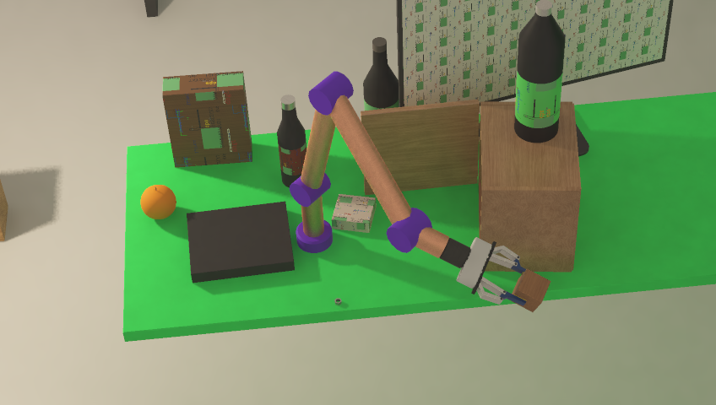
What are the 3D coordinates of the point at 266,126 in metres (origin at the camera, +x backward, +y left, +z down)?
(-4.431, 0.274, -0.229)

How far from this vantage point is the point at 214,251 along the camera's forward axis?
3.05 metres

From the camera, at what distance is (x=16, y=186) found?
14.076ft

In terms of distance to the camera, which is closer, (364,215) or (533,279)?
(533,279)

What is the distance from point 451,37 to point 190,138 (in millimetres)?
623

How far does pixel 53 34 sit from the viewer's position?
4.78 metres

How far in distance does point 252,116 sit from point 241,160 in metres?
1.21

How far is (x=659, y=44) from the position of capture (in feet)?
10.48

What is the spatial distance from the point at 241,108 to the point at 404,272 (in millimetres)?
502

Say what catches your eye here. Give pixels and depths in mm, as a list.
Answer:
- bottle [290, 142]: 3108 mm

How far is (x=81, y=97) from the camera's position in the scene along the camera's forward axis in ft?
14.95

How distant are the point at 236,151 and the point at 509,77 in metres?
0.62

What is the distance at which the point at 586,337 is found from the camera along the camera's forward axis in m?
3.82

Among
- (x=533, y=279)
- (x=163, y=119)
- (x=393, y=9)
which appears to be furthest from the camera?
(x=393, y=9)

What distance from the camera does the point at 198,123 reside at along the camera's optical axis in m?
3.18

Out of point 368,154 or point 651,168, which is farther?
point 651,168

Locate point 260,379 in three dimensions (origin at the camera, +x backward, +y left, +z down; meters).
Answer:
(-3.765, 0.248, 0.450)

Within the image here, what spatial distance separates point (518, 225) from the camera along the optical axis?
9.572 ft
